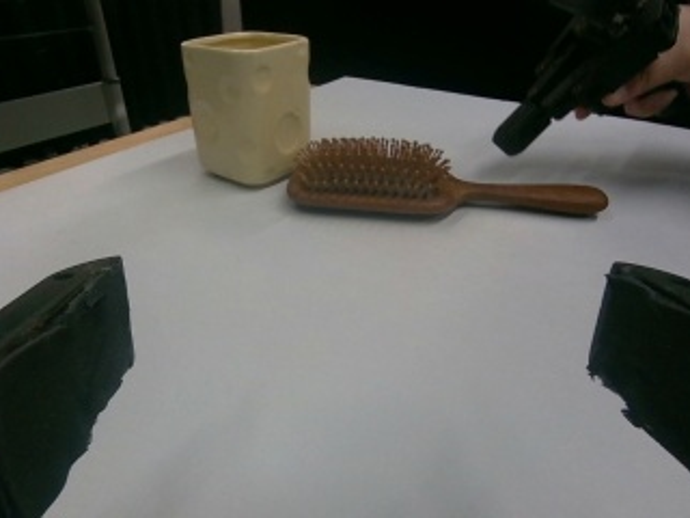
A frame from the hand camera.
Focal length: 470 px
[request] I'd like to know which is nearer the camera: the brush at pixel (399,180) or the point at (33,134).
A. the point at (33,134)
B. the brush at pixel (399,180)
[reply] B
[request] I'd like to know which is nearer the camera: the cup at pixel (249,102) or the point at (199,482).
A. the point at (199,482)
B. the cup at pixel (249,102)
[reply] A
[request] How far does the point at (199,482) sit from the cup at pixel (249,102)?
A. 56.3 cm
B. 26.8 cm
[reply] B
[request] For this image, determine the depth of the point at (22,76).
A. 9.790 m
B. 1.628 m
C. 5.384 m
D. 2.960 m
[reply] B
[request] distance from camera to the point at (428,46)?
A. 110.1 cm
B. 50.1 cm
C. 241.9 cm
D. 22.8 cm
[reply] A
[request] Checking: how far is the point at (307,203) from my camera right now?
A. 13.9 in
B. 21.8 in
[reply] A
